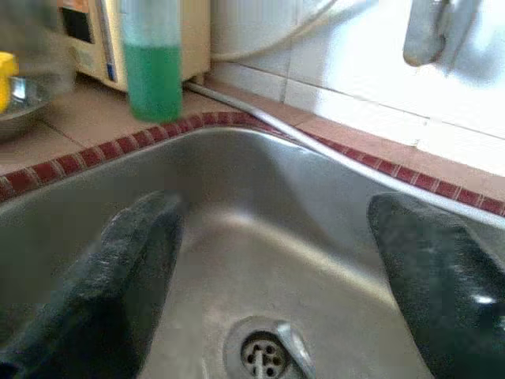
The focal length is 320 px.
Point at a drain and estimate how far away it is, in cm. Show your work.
Location: (262, 345)
Endpoints: (241, 355), (286, 355)
Apparent size = 286 - 241 = 45 px
Physical size ≈ 4.4 cm
Distance = focal length × physical size / apparent size = 320 × 4.4 / 45 = 31.3 cm
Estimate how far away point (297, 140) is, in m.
0.36
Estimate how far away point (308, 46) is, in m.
0.39
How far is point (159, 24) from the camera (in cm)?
30.0
